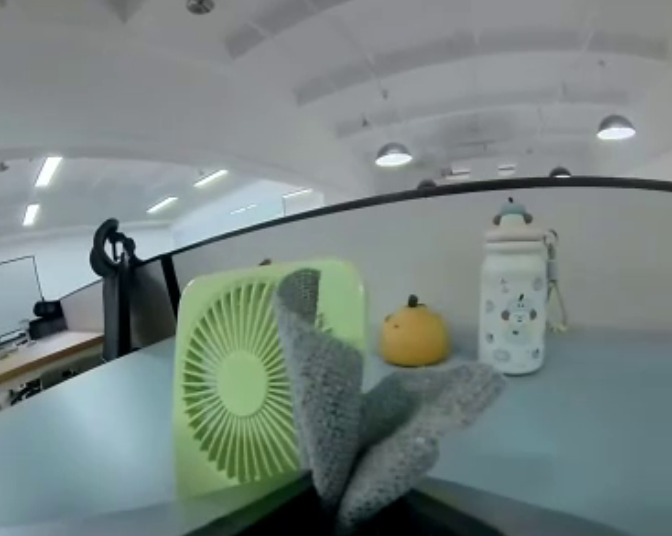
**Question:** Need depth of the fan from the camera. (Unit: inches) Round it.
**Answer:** roughly 5 inches

